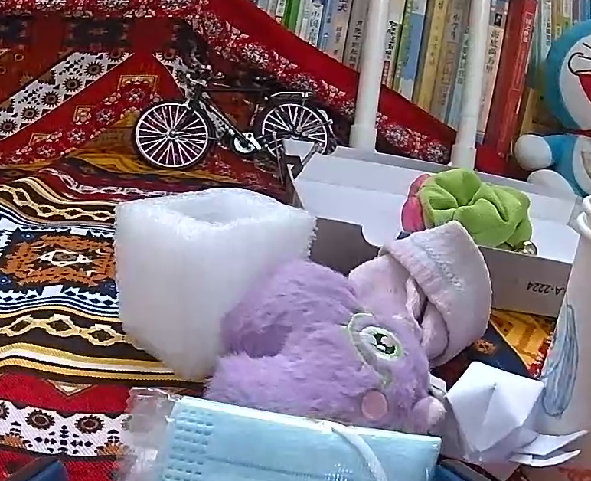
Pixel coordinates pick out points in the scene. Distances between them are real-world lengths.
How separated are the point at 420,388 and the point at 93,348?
121 mm

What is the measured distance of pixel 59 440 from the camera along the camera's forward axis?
156mm

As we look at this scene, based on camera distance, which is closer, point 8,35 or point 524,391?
point 524,391

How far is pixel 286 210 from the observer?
0.713 feet

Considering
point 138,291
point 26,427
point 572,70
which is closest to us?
point 26,427

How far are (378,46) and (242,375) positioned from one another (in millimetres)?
429

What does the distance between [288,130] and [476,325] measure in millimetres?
327

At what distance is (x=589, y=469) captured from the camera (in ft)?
0.530

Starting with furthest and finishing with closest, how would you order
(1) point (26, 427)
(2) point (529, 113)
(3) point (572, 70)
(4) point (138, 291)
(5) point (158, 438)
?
(2) point (529, 113)
(3) point (572, 70)
(4) point (138, 291)
(1) point (26, 427)
(5) point (158, 438)

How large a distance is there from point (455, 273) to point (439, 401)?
63 mm

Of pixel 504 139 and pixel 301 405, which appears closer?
pixel 301 405

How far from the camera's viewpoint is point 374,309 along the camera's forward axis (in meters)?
0.198

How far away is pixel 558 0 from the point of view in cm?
62.8

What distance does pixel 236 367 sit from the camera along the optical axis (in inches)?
6.82

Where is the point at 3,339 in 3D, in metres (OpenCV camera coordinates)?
(-0.113, 0.036, 0.199)

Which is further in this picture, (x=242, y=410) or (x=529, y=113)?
(x=529, y=113)

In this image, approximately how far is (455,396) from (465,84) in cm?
44.4

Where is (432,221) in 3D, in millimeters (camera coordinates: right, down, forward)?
(79, -12, 328)

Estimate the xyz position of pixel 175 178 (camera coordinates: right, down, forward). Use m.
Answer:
(-0.093, -0.049, 0.440)

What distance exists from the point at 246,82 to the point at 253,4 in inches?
2.96

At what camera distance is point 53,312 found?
0.732 ft

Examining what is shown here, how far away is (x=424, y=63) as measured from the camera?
0.620 metres

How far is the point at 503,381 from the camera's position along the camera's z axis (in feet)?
0.600
